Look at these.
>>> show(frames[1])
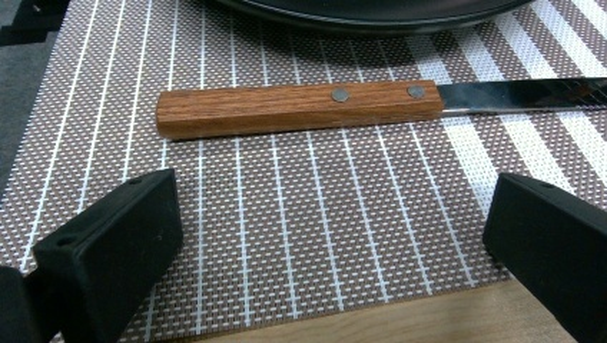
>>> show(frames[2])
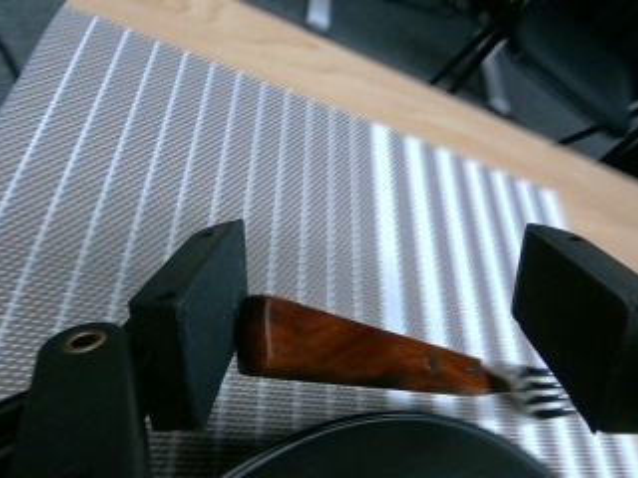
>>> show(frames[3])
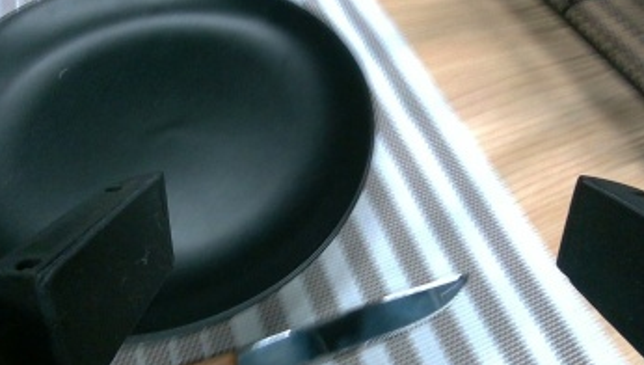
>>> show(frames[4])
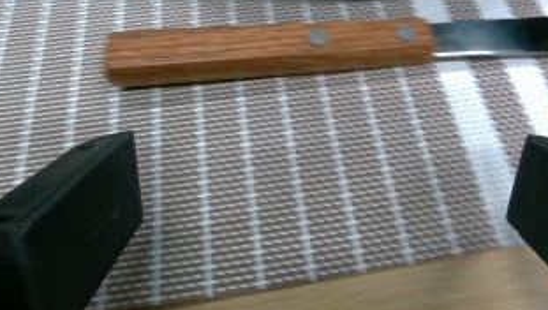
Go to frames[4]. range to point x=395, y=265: 9.8 centimeters
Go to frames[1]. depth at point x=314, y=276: 8.9 centimeters
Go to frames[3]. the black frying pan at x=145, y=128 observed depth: 21.2 centimeters
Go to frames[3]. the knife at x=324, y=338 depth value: 16.7 centimeters
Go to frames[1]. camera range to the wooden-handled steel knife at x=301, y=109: 10.5 centimeters
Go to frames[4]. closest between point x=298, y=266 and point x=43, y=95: point x=298, y=266
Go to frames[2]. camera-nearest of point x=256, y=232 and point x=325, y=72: point x=256, y=232
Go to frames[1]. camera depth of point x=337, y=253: 9.3 centimeters
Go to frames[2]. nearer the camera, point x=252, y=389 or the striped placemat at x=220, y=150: point x=252, y=389
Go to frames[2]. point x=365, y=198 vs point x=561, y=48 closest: point x=365, y=198
